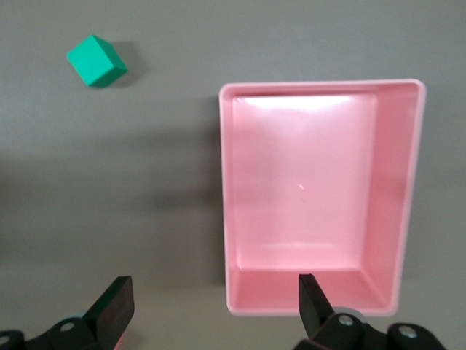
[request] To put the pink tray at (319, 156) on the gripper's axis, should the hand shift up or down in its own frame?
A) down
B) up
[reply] B
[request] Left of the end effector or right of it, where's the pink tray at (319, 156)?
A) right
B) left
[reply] A
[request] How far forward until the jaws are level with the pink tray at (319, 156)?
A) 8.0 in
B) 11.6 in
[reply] B
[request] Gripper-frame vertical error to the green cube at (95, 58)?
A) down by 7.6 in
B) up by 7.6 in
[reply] B
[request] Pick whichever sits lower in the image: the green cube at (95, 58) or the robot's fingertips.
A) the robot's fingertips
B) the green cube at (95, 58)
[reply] A
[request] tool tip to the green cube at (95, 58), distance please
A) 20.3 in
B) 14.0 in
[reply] B
